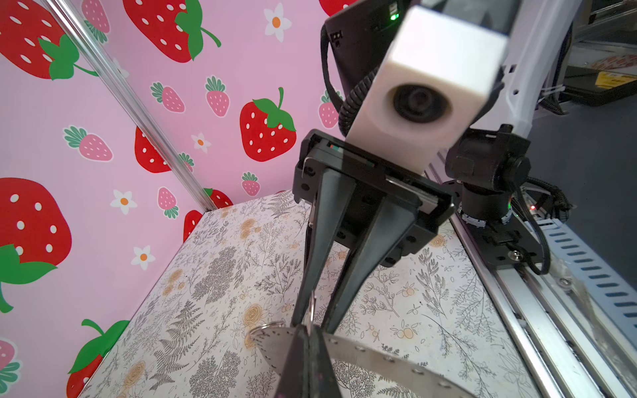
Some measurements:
- does pixel <180, 152> sit further than 200 cm away from the lens
Answer in JSON.
- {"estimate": false}
- Give me the depth of pixel <271, 234>. Report lengths in cm. Answer in JSON.
- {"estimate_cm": 56.5}
- Which is the closer of the two, pixel <429, 252> or pixel <320, 360>? Answer in JSON.
- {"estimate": "pixel <320, 360>"}
- pixel <128, 139> vs pixel <504, 359>, which is further away
Answer in JSON.
- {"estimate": "pixel <128, 139>"}
- For this image, determine the depth of pixel <355, 178>. Report lengths in cm. Answer in JSON.
- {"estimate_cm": 13.3}
- Checking: how far is pixel <429, 252> from pixel <355, 178>? Report lengths in cm. Answer in JSON.
- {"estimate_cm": 30.9}
